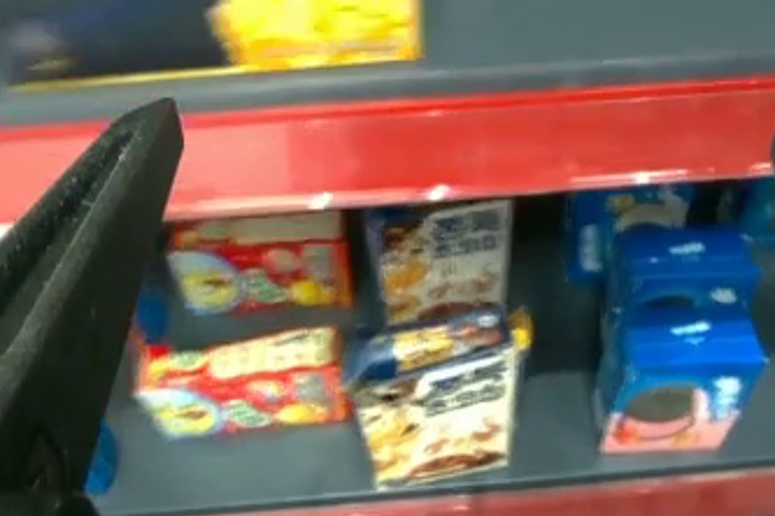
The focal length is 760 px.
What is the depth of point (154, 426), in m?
0.623
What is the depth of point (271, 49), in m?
0.292
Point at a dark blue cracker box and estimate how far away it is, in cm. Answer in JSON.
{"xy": [683, 363], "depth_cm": 52.3}
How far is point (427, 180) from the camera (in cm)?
30.4
